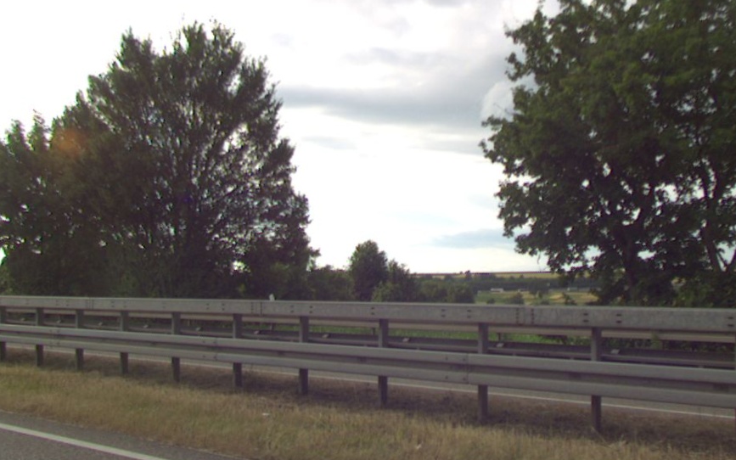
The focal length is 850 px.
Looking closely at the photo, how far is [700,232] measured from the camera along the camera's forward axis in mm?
22534

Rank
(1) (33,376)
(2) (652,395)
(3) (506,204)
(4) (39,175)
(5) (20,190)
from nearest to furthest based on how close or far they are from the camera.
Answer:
1. (2) (652,395)
2. (1) (33,376)
3. (3) (506,204)
4. (5) (20,190)
5. (4) (39,175)

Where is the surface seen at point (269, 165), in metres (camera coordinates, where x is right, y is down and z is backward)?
(-3.76, -2.39, -32.37)

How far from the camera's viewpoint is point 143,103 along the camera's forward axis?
99.8 feet

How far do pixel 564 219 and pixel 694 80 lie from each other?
5972 millimetres

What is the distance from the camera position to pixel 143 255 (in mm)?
33214

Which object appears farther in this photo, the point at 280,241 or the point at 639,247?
the point at 280,241

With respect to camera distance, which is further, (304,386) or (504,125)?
(504,125)

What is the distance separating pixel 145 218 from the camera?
31.6 meters

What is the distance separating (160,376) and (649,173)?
613 inches

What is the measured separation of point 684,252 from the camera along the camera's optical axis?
2127cm

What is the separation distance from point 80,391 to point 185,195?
19774 mm

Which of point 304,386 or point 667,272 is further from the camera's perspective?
point 667,272

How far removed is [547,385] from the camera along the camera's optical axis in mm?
7999

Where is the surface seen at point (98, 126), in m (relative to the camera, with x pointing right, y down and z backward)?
(-10.12, -3.78, -31.83)

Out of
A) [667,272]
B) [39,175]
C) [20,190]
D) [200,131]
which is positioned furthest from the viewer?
[39,175]

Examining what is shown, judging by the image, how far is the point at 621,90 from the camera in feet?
68.9

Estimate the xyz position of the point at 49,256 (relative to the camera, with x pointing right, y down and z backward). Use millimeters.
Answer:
(-16775, 1405, -44474)

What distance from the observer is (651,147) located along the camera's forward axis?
64.9 feet

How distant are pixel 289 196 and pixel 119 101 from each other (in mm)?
7888

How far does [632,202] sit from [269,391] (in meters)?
12.3

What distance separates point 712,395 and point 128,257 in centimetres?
2928

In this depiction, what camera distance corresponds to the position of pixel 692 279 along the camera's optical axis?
21.7 meters
